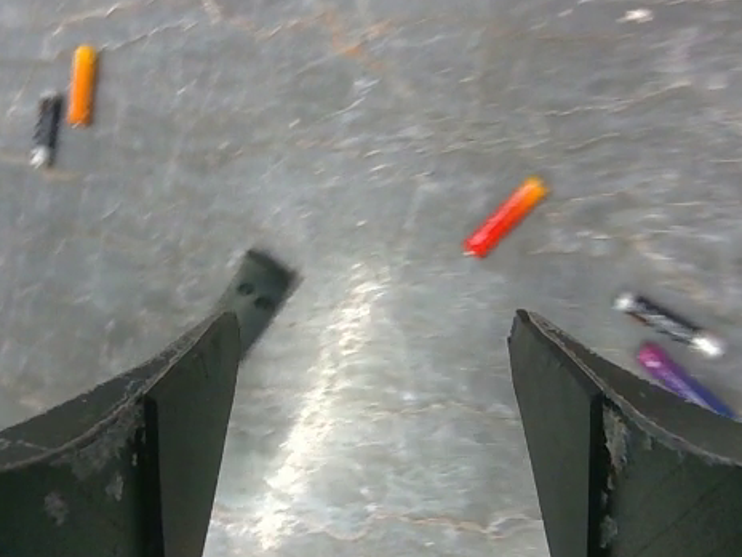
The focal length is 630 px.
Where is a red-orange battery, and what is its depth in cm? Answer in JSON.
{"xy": [507, 216], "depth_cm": 27.2}
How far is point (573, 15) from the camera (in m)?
0.285
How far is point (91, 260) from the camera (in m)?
0.331
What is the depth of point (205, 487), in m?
0.121
